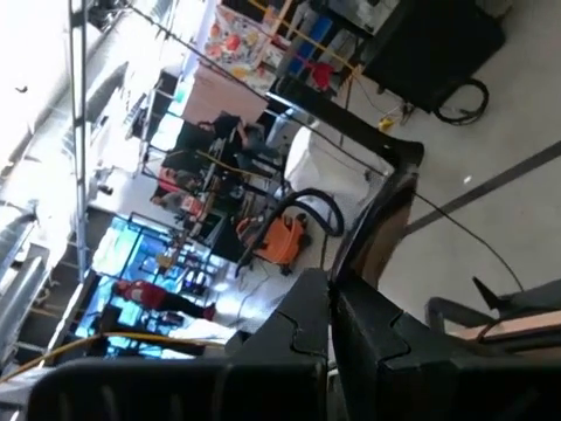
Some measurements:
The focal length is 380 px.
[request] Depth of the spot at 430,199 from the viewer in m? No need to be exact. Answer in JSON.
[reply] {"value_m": 2.1}
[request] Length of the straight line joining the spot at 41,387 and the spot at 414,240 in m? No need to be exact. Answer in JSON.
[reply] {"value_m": 2.2}
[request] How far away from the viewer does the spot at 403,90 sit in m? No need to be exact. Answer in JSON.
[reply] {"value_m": 2.2}
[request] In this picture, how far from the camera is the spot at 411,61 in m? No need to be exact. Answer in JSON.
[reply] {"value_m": 2.1}
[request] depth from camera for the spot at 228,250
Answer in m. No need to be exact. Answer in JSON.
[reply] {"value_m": 4.5}
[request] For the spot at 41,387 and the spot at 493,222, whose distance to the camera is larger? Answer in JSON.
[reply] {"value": "spot at 493,222"}
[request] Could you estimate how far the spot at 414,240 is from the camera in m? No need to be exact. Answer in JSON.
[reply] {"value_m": 2.1}
